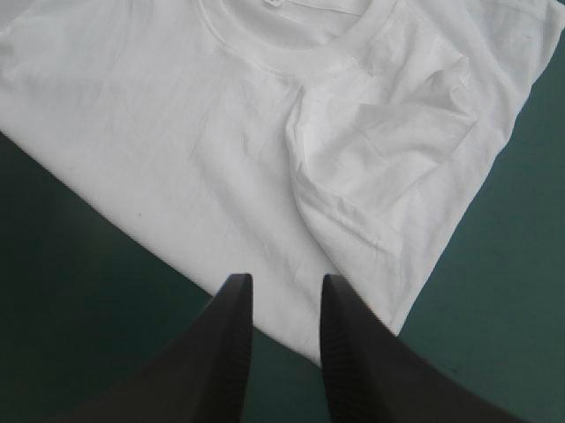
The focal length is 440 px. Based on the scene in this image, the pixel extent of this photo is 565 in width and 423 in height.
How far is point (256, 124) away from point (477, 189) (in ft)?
0.570

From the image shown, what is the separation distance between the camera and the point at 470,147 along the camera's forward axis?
32.7cm

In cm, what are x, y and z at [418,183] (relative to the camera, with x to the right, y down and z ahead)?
(10.2, -0.5, 32.6)

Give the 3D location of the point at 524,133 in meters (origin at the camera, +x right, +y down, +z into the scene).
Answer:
(0.179, -0.043, 0.324)

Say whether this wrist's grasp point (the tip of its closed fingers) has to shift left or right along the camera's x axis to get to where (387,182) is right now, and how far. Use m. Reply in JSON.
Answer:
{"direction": "right", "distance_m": 0.076}

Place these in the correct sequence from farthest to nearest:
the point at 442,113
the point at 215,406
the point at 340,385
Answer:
the point at 442,113
the point at 340,385
the point at 215,406

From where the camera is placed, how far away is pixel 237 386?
9.6 cm

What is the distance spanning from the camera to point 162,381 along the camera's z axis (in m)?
0.070

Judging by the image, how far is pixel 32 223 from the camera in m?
0.357

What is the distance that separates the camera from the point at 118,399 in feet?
0.210

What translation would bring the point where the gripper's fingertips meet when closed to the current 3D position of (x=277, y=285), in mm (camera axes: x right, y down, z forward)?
(-4, 37, 195)

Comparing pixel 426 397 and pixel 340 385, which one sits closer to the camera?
pixel 426 397

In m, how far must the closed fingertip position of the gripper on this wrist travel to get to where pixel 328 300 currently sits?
0.022

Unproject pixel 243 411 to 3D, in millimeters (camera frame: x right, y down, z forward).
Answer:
(-27, 154, 306)

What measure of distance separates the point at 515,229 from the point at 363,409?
0.288m

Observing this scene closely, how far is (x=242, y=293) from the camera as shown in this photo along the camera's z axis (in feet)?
0.342

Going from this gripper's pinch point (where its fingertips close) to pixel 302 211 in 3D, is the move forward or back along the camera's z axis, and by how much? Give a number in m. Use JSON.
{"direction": "forward", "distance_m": 0.193}

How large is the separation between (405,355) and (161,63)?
34.5 cm

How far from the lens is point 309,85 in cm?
35.0

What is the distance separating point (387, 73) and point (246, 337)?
282mm

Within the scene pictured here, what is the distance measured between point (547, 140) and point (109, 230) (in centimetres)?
33.8

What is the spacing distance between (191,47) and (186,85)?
0.034 meters

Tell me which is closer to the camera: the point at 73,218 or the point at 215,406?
the point at 215,406

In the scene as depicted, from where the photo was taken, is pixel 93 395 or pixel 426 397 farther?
pixel 93 395

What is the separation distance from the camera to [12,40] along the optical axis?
1.294 ft

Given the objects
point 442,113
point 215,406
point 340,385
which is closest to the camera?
point 215,406

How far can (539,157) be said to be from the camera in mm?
320
